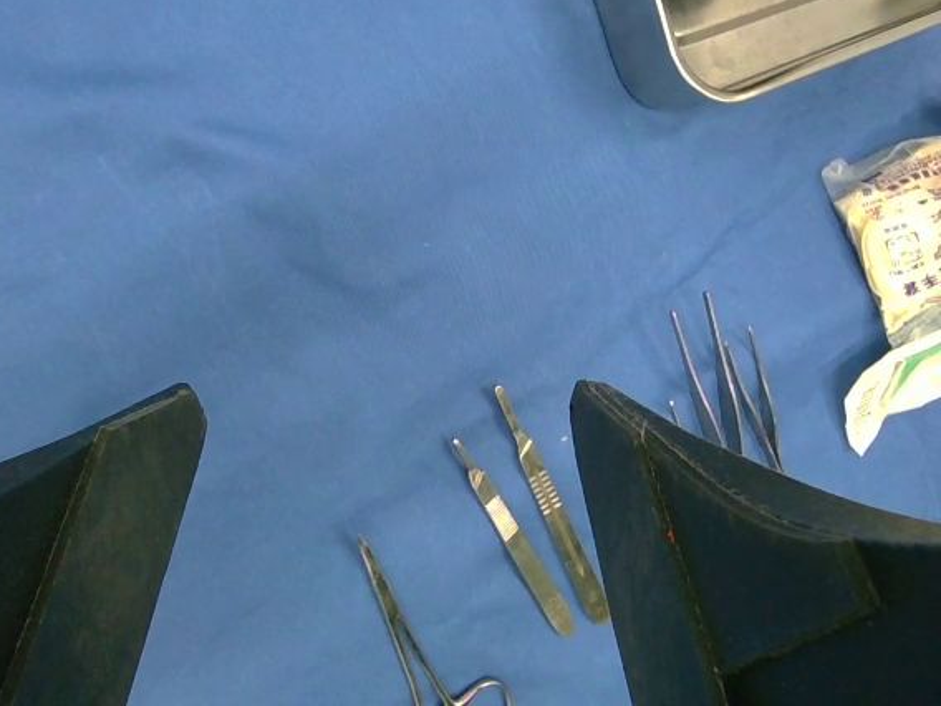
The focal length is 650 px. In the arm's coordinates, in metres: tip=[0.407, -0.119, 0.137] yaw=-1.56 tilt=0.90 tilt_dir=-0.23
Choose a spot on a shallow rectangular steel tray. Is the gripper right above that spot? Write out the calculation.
Shallow rectangular steel tray: pixel (733, 10)
Going straight down, the gripper lands at: (312, 361)
Gap right in the picture: about 0.201 m
Gap up in the picture: about 0.164 m
Picture right, in the arm's axes = (cos(yaw), sin(yaw)) = (cos(-1.56), sin(-1.56)) = (0.011, -1.000)
Picture up, in the arm's axes = (-sin(yaw), cos(yaw)) = (1.000, 0.011)
Move = gap right * picture right + gap up * picture up = 0.201 * (0.011, -1.000) + 0.164 * (1.000, 0.011) = (0.166, -0.199) m
Goal = tip + move = (0.407, -0.119) + (0.166, -0.199) = (0.573, -0.318) m
Distance to move = sqrt(0.166^2 + (-0.199)^2) = 0.259 m
Lined up (within 0.02 m)? 0.259 >= 0.02, so no
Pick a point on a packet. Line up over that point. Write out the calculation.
Packet: pixel (883, 196)
Going straight down, the gripper lands at: (312, 361)
Gap right in the picture: about 0.274 m
Gap up in the picture: about 0.075 m
Picture right, in the arm's axes = (cos(yaw), sin(yaw)) = (cos(-1.56), sin(-1.56)) = (0.011, -1.000)
Picture up, in the arm's axes = (-sin(yaw), cos(yaw)) = (1.000, 0.011)
Move = gap right * picture right + gap up * picture up = 0.274 * (0.011, -1.000) + 0.075 * (1.000, 0.011) = (0.078, -0.273) m
Goal = tip + move = (0.407, -0.119) + (0.078, -0.273) = (0.485, -0.392) m
Distance to move = sqrt(0.078^2 + (-0.273)^2) = 0.284 m
Lined up already (within 0.02 m)? 0.284 >= 0.02, so no
